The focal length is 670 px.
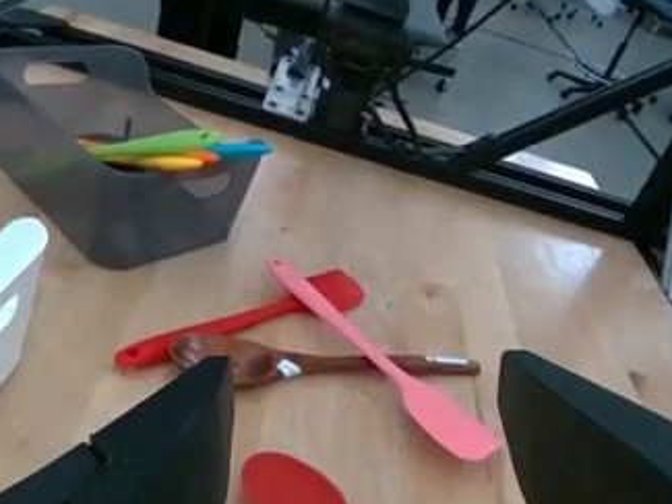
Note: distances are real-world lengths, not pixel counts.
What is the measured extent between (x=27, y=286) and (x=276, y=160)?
36.7 cm

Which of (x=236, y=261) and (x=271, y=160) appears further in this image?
(x=271, y=160)

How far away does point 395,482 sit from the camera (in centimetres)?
37.6

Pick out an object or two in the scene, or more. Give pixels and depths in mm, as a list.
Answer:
- red spatula (232,327): 431 mm

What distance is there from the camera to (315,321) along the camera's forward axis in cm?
47.4

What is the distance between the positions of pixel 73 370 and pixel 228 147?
17.4 cm

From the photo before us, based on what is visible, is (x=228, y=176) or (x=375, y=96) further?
(x=375, y=96)

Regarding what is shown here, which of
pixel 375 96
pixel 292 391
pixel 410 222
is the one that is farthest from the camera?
pixel 375 96

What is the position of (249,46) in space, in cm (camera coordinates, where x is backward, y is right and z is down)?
(-103.8, -13.7, -32.0)

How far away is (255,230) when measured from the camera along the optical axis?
1.784 ft

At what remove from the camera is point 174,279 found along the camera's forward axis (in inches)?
18.20

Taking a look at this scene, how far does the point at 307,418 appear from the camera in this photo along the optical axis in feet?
1.294

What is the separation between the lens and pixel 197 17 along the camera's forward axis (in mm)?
1022

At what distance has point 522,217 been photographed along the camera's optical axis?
72.4 centimetres

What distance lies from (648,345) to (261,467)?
39.3 centimetres

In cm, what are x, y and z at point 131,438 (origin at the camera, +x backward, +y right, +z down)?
(-7.3, -2.3, 2.1)

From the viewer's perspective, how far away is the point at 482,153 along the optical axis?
0.727m
